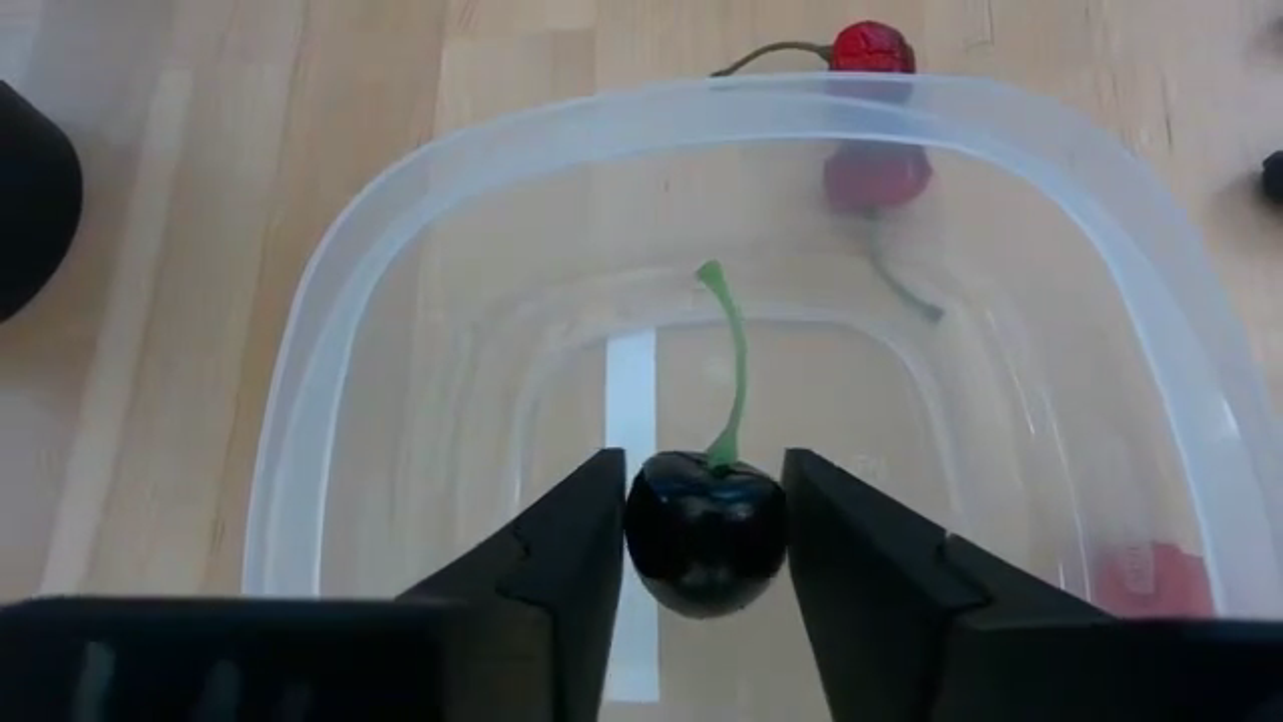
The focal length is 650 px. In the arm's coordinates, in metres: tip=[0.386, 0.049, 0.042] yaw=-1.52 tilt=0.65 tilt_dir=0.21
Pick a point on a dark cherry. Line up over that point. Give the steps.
Dark cherry: pixel (704, 532)
Spot straight below the gripper: (707, 481)
Offset right in the image ≈ 0.000 m
Offset up in the image ≈ -0.010 m
Image right, in the arm's axes = (cos(yaw), sin(yaw)) = (cos(-1.52), sin(-1.52)) = (0.051, -0.999)
Image up, in the arm's axes = (-sin(yaw), cos(yaw)) = (0.999, 0.051)
Move = offset right × image right + offset up × image up = 0.000 × (0.051, -0.999) + (-0.010) × (0.999, 0.051) = (-0.010, -0.001) m
New position = tip + move = (0.386, 0.049) + (-0.010, -0.001) = (0.376, 0.048) m
Length of the move = √((-0.010)² + (-0.001)²) = 0.010 m
Lined up before the move (within 0.02 m)? 0.010 < 0.02, so yes
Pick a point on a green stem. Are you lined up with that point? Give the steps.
Green stem: pixel (740, 372)
Spot straight below the gripper: (707, 481)
Offset right in the image ≈ 0.007 m
Offset up in the image ≈ 0.029 m
Image right, in the arm's axes = (cos(yaw), sin(yaw)) = (cos(-1.52), sin(-1.52)) = (0.051, -0.999)
Image up, in the arm's axes = (-sin(yaw), cos(yaw)) = (0.999, 0.051)
Move = offset right × image right + offset up × image up = 0.007 × (0.051, -0.999) + 0.029 × (0.999, 0.051) = (0.029, -0.006) m
New position = tip + move = (0.386, 0.049) + (0.029, -0.006) = (0.415, 0.043) m
Length of the move = √(0.029² + (-0.006)²) = 0.030 m
Lined up (within 0.02 m)? 0.030 ≥ 0.02, so no
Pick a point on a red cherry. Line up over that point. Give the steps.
Red cherry: pixel (871, 47)
Spot straight below the gripper: (707, 481)
Offset right in the image ≈ 0.044 m
Offset up in the image ≈ 0.114 m
Image right, in the arm's axes = (cos(yaw), sin(yaw)) = (cos(-1.52), sin(-1.52)) = (0.051, -0.999)
Image up, in the arm's axes = (-sin(yaw), cos(yaw)) = (0.999, 0.051)
Move = offset right × image right + offset up × image up = 0.044 × (0.051, -0.999) + 0.114 × (0.999, 0.051) = (0.116, -0.038) m
New position = tip + move = (0.386, 0.049) + (0.116, -0.038) = (0.502, 0.011) m
Length of the move = √(0.116² + (-0.038)²) = 0.122 m
Lined up before the move (within 0.02 m)? 0.122 ≥ 0.02, so no
